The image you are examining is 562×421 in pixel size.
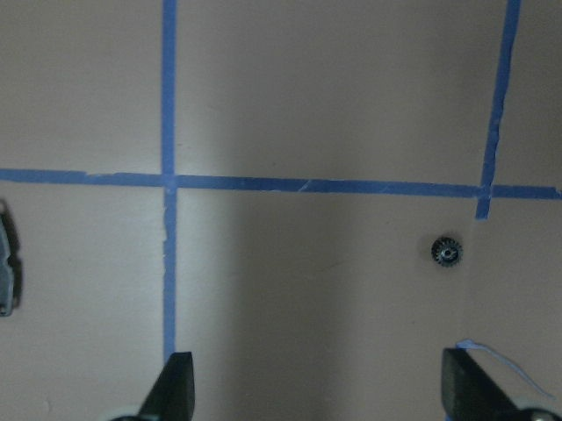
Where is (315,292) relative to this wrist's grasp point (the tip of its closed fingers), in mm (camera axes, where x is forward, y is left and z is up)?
(169, -14, -8)

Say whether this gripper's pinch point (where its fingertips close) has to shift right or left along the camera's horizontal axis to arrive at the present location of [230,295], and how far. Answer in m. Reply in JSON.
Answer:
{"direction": "left", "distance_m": 0.055}

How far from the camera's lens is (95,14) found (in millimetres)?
289

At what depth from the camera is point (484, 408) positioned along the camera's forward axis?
0.114 meters

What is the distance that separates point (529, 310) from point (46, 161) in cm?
40.0

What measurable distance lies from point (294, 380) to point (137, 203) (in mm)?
195

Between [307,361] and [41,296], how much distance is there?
22.4 cm

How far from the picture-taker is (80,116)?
0.302 metres

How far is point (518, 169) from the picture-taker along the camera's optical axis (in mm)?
310

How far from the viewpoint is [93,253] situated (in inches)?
12.70

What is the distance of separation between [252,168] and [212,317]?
12.7 cm

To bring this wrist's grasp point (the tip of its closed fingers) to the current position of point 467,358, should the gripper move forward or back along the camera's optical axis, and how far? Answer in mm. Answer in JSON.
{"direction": "back", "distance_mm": 26}

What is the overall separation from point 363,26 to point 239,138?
119 mm

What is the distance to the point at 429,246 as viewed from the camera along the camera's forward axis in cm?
32.2

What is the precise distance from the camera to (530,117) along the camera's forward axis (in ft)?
0.994

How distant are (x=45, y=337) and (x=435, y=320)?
32.2cm

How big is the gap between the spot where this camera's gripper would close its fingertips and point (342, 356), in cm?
19.5

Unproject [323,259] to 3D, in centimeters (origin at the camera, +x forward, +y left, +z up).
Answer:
(32.4, -3.2, -3.7)

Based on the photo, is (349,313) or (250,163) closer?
(250,163)

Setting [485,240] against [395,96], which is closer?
[395,96]

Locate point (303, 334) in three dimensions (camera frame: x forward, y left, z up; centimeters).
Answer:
(33.7, -1.7, -10.1)

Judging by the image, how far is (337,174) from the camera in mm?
311

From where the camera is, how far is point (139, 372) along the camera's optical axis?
343 millimetres

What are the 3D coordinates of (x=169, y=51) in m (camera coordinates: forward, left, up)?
(0.294, 0.082, 0.116)

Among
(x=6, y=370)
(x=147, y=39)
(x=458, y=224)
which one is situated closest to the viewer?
(x=147, y=39)

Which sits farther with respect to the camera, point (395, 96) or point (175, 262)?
point (175, 262)

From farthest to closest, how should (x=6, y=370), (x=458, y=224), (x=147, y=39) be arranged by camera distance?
1. (x=6, y=370)
2. (x=458, y=224)
3. (x=147, y=39)
